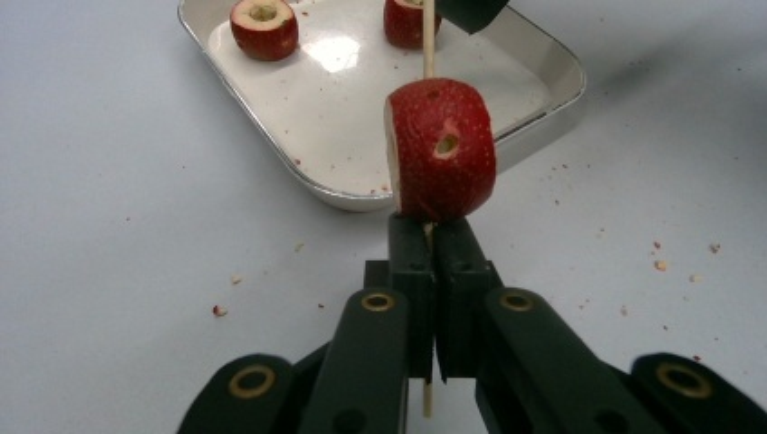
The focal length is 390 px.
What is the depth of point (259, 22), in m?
0.170
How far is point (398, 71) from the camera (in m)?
0.191
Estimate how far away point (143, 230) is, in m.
0.134
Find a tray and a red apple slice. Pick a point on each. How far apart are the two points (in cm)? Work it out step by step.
Tray: pixel (310, 96), depth ≈ 17.4 cm
Red apple slice: pixel (440, 149), depth ≈ 7.7 cm
Difference in the image plane ≈ 5.9 cm
Depth difference = 17.4 - 7.7 = 9.7 cm
Distance = √(difference in the image plane² + depth difference²) = √(5.9² + 9.7²) = 11.4 cm
